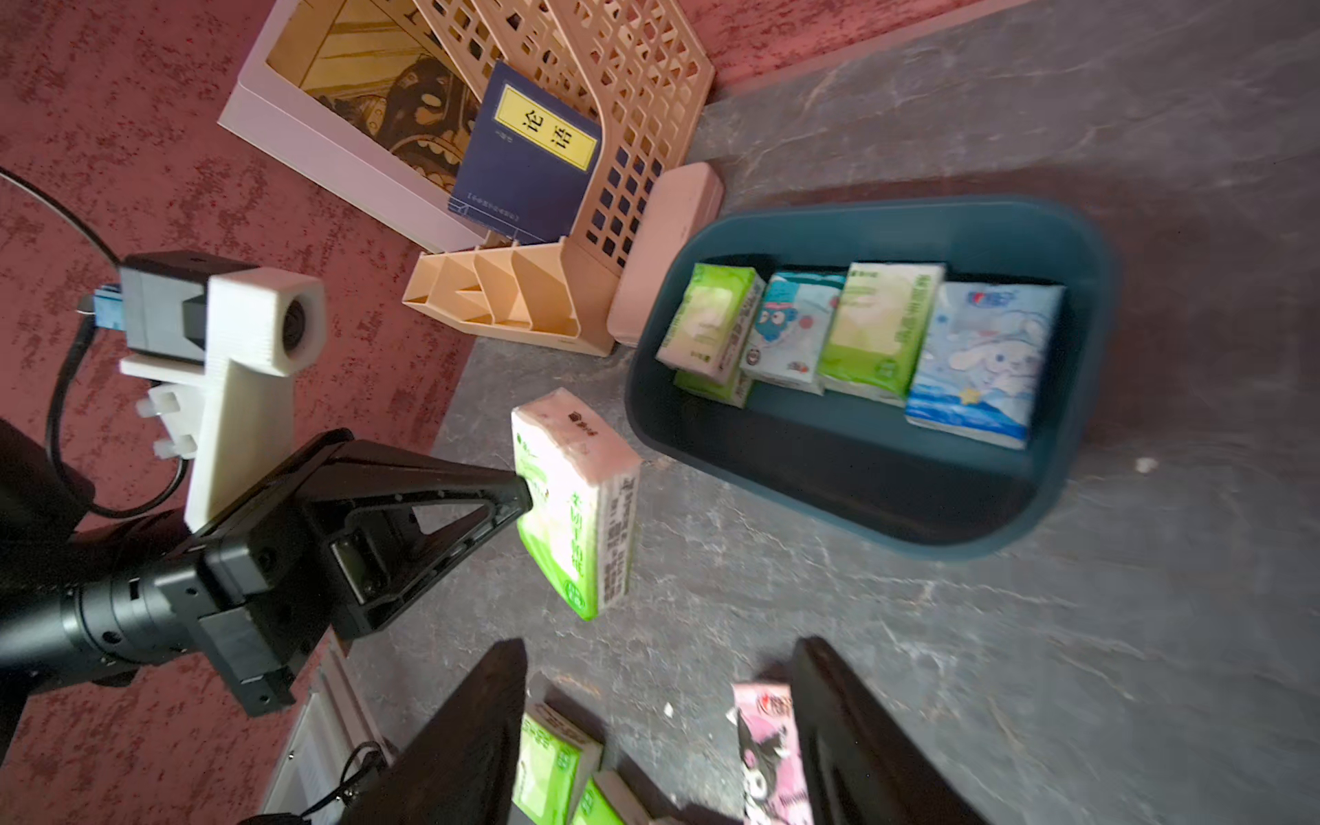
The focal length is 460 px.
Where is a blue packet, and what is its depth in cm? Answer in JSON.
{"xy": [992, 322], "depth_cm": 23.2}
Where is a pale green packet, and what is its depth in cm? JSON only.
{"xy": [722, 296], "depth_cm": 31.0}
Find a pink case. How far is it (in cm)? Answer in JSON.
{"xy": [685, 199], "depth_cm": 41.5}
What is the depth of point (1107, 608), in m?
0.200
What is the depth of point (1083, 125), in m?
0.264
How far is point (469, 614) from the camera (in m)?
0.470
